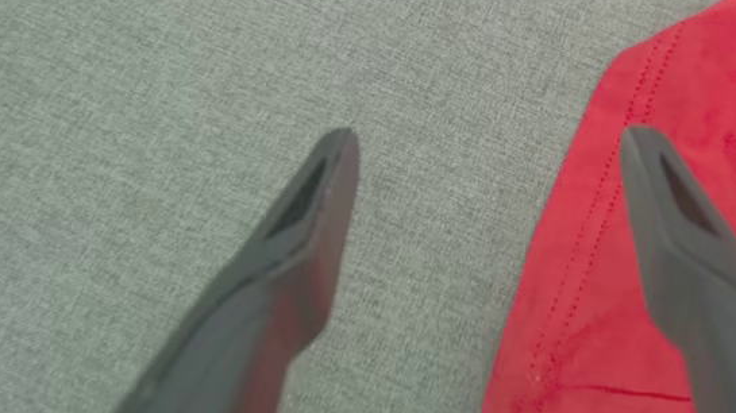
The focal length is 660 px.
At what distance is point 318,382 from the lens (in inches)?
6.77

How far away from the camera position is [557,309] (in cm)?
17.1

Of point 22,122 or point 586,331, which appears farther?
point 22,122

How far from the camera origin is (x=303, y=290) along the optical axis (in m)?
0.088

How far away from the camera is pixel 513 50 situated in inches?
7.84

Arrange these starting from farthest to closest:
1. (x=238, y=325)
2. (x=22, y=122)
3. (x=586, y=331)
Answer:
(x=22, y=122) → (x=586, y=331) → (x=238, y=325)

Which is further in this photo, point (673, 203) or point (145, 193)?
point (145, 193)

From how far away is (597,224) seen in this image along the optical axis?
0.175 meters

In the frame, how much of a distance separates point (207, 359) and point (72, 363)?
0.116 metres

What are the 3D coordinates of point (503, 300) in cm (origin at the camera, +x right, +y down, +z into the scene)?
(3.7, 2.5, 17.6)

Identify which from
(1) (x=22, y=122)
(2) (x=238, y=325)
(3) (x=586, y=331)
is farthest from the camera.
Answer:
(1) (x=22, y=122)

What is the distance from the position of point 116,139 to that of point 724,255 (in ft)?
0.535

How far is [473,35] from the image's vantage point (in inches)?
7.93

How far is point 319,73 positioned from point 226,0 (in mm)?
39

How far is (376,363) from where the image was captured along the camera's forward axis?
0.173 m

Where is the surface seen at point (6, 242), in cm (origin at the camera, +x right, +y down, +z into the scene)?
(-9.0, 0.8, 18.5)

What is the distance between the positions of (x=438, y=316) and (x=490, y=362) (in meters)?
0.018

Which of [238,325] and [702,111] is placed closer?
[238,325]

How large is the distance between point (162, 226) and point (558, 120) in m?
0.114

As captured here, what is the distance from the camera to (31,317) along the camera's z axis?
179 mm

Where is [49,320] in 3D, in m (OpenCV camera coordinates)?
(-0.077, 0.027, 0.179)

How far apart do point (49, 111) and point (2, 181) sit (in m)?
0.022

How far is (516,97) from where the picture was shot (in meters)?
0.194
